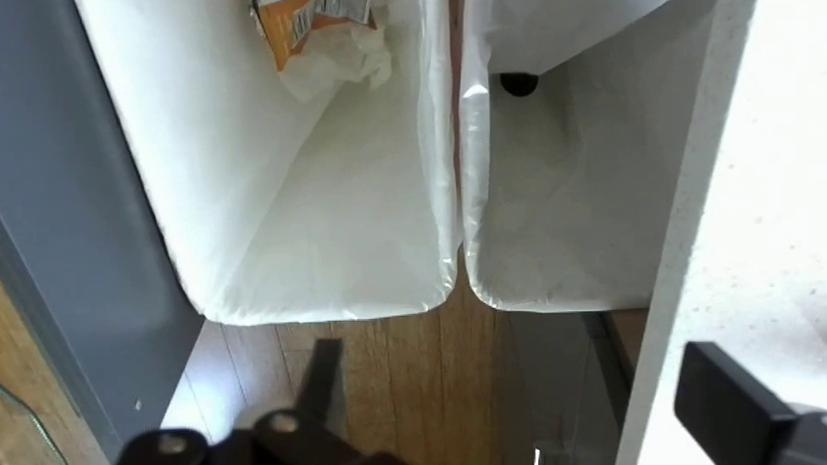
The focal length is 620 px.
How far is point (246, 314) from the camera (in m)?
0.643
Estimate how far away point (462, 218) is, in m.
0.602
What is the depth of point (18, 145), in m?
0.396
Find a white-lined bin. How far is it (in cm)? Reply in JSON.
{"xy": [333, 244], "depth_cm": 70.5}
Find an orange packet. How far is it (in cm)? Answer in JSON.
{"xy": [286, 30], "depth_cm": 82.9}
